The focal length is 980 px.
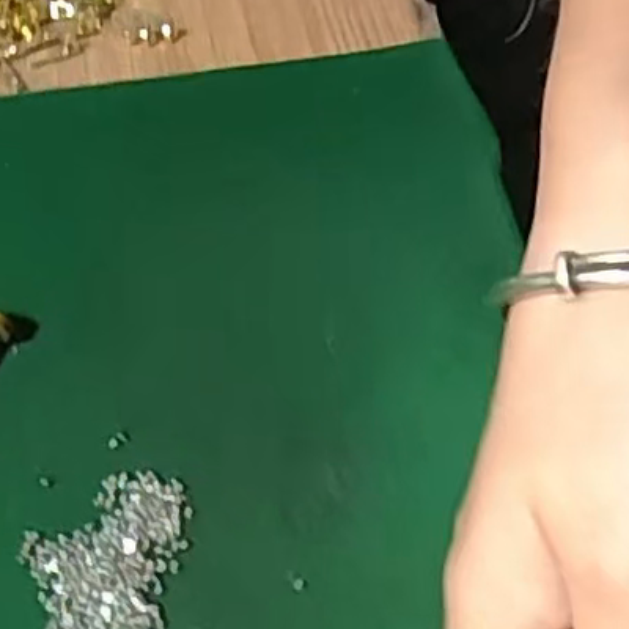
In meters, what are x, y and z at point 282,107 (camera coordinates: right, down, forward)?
(-0.011, -0.070, 0.326)

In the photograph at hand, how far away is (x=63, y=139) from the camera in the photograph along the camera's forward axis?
0.309 meters

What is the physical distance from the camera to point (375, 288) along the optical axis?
0.292 metres

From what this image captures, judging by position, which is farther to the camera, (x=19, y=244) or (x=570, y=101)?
(x=19, y=244)

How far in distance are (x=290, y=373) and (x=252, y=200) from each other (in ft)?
0.200

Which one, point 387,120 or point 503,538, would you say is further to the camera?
point 387,120

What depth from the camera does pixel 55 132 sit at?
1.021 ft

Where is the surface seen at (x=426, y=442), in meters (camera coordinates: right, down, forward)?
(0.030, 0.034, 0.266)

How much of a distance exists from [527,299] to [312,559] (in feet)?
0.340

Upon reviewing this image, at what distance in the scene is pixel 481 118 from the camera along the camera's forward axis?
1.057 ft

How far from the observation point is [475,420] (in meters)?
0.268

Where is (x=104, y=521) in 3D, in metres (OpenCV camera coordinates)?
(-0.054, 0.053, 0.251)

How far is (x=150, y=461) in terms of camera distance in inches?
10.25

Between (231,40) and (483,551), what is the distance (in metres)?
0.218

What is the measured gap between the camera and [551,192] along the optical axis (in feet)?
0.627

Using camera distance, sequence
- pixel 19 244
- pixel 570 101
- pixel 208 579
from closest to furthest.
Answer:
pixel 570 101 → pixel 208 579 → pixel 19 244

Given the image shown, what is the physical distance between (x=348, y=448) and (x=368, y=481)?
0.035ft

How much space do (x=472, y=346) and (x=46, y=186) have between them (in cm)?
13.9

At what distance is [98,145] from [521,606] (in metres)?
0.199

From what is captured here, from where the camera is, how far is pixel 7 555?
246mm

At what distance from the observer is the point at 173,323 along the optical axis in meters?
0.281

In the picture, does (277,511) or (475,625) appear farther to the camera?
(277,511)

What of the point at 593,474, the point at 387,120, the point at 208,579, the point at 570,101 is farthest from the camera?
the point at 387,120
